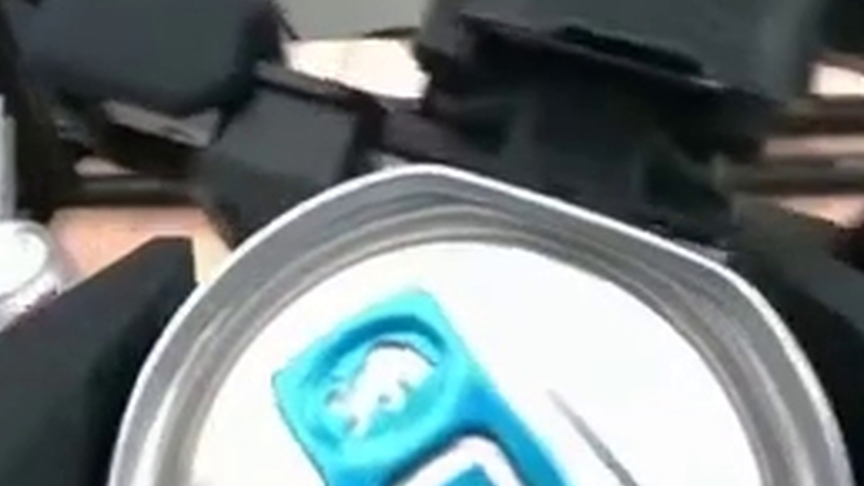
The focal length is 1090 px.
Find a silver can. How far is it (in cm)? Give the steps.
Location: (480, 467)
Opposite edges: (125, 425), (835, 425)
Apparent size = 835 − 125 = 710 px
Real size ≈ 5.2 cm
Depth = focal length × real size / apparent size = 1090 × 5.2 / 710 = 8.0 cm
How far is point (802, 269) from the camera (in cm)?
9.4
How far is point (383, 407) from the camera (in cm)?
8.0
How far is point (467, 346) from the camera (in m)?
0.081
